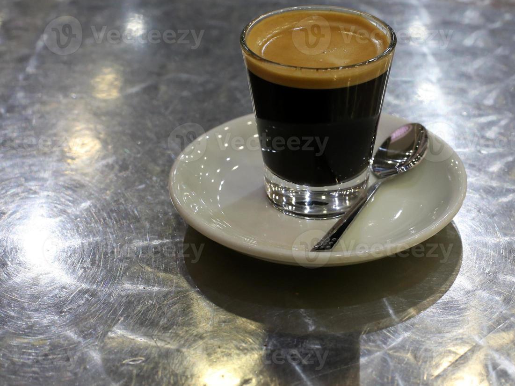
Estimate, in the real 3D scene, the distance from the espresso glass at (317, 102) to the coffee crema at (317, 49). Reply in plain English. The espresso glass at (317, 102) and the coffee crema at (317, 49) sit about 0.026 meters from each other.
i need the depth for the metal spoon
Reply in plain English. The distance from the camera to the metal spoon comes out to 0.425 meters.
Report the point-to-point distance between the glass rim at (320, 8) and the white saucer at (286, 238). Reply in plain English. The direct distance between the glass rim at (320, 8) and the white saucer at (286, 238) works out to 0.102 meters.
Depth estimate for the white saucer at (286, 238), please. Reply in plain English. The estimated depth of the white saucer at (286, 238) from the camera is 0.385 meters.
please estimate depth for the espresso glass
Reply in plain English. The espresso glass has a depth from the camera of 0.382 meters.
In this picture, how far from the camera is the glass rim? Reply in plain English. From the viewpoint of this photo, the glass rim is 0.420 meters away.
